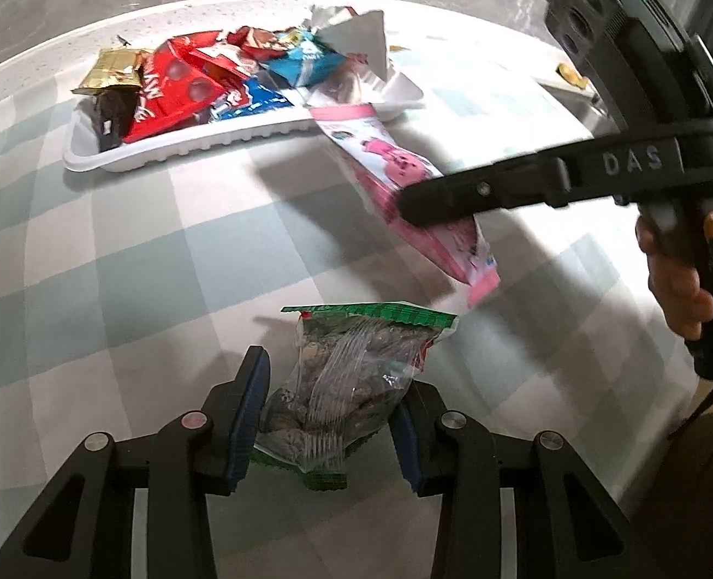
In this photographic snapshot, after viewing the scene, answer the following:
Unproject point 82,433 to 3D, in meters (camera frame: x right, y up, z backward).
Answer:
(-0.116, -0.065, -0.103)

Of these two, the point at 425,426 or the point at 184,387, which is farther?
the point at 184,387

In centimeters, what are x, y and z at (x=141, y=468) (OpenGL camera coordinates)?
(-4.7, -4.2, -5.8)

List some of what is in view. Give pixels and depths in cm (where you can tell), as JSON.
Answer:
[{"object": "pink packet", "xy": [403, 183], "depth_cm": 14.3}, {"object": "clear green-edged nut packet", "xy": [352, 370]}, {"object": "white tray", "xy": [168, 153], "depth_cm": 17.8}]

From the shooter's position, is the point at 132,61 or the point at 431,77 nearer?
the point at 132,61

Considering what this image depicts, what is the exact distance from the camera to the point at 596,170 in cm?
7.5

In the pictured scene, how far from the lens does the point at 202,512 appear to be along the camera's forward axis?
0.168 feet

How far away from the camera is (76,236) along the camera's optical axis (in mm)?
142

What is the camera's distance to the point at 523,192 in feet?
0.340

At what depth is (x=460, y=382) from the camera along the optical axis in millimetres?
162

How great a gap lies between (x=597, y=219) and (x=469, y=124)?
170 mm

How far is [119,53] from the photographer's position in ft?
0.531

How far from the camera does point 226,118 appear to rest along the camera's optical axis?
0.189m

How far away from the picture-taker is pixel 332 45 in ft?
0.720

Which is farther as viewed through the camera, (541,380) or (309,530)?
(541,380)

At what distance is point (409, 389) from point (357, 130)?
0.384 feet

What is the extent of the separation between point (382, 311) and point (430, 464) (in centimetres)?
4.8

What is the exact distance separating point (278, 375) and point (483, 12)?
0.619m
